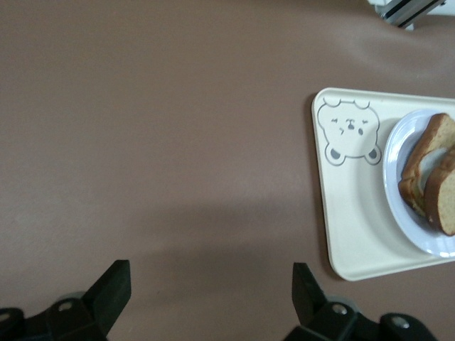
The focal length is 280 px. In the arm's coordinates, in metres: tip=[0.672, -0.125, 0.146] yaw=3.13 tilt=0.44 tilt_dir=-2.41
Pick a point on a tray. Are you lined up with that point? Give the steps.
Tray: at (352, 221)
Going straight down, the gripper lands at: (176, 256)
Error right in the image ≈ 0.242 m
Error up in the image ≈ 0.037 m
Image right, in the arm's axes = (cos(yaw), sin(yaw)) = (cos(3.13), sin(3.13)) = (-1.000, 0.012)
Image up, in the arm's axes = (-sin(yaw), cos(yaw)) = (-0.012, -1.000)
Move = error right × image right + error up × image up = 0.242 × (-1.000, 0.012) + 0.037 × (-0.012, -1.000) = (-0.242, -0.034) m
Target = tip + move = (0.672, -0.125) + (-0.242, -0.034) = (0.430, -0.159) m
Length of the move = √((-0.242)² + (-0.034)²) = 0.244 m
Lined up (within 0.02 m)? 0.244 ≥ 0.02, so no
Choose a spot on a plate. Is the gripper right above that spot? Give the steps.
Plate: at (394, 182)
Going straight down, the gripper lands at: (176, 256)
Error right in the image ≈ 0.317 m
Error up in the image ≈ 0.093 m
Image right, in the arm's axes = (cos(yaw), sin(yaw)) = (cos(3.13), sin(3.13)) = (-1.000, 0.012)
Image up, in the arm's axes = (-sin(yaw), cos(yaw)) = (-0.012, -1.000)
Move = error right × image right + error up × image up = 0.317 × (-1.000, 0.012) + 0.093 × (-0.012, -1.000) = (-0.318, -0.089) m
Target = tip + move = (0.672, -0.125) + (-0.318, -0.089) = (0.354, -0.214) m
Length of the move = √((-0.318)² + (-0.089)²) = 0.330 m
Lined up (within 0.02 m)? 0.330 ≥ 0.02, so no
